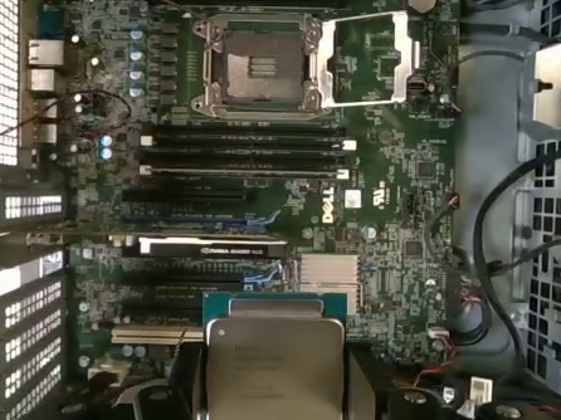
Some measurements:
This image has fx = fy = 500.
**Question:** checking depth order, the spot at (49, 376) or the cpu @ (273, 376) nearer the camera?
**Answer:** cpu @ (273, 376)

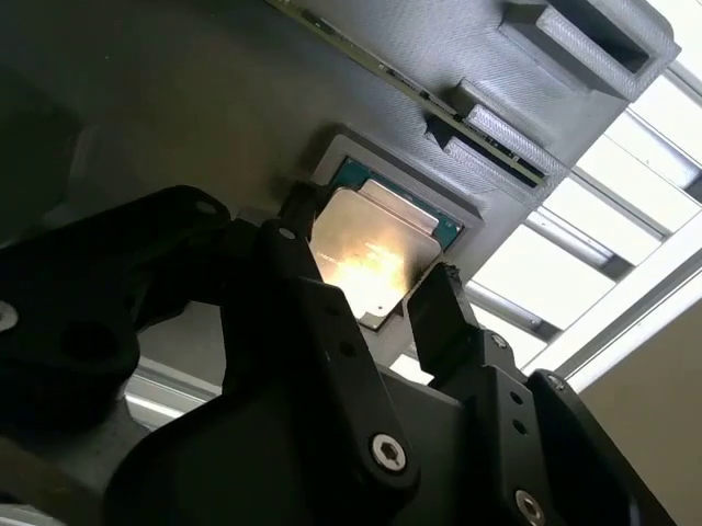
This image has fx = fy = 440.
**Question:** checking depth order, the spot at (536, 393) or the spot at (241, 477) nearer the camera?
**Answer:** spot at (241, 477)

